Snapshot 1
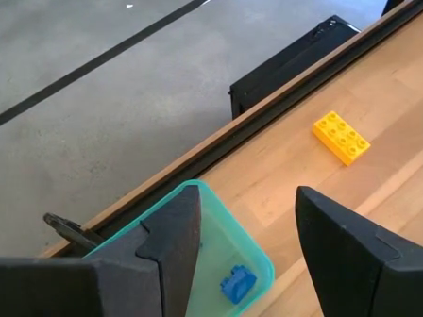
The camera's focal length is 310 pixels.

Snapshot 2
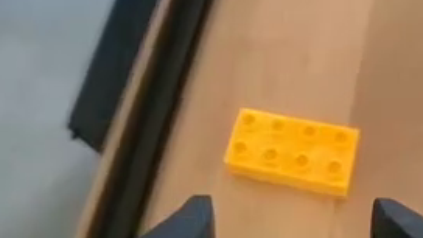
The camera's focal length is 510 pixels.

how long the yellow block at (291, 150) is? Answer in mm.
65
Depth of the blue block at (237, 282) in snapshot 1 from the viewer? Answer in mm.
271
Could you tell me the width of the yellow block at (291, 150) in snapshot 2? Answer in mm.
36
